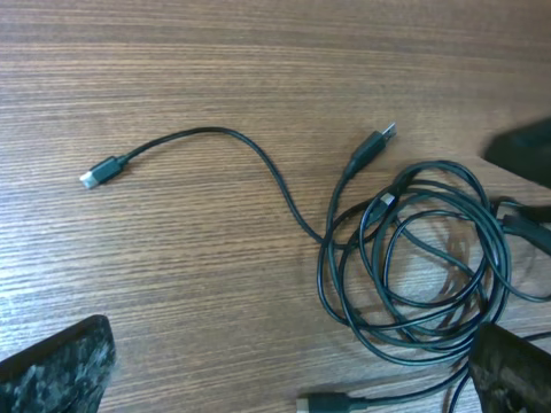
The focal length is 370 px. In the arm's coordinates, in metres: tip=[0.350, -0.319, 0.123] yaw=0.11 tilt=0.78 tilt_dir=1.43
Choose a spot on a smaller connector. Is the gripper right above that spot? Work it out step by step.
Smaller connector: at (108, 168)
Spot straight below the gripper: (240, 327)
Gap right in the image ≈ -0.082 m
Gap up in the image ≈ 0.088 m
Image right, in the arm's axes = (cos(yaw), sin(yaw)) = (cos(0.11), sin(0.11)) = (0.994, 0.110)
Image up, in the arm's axes = (-sin(yaw), cos(yaw)) = (-0.110, 0.994)
Move = gap right · image right + gap up · image up = -0.082 · (0.994, 0.110) + 0.088 · (-0.110, 0.994) = (-0.091, 0.078) m
Target = tip + move = (0.350, -0.319) + (-0.091, 0.078) = (0.259, -0.241) m
Distance to move = √((-0.091)² + 0.078²) = 0.120 m
Lined up (within 0.02 m)? 0.120 ≥ 0.02, so no
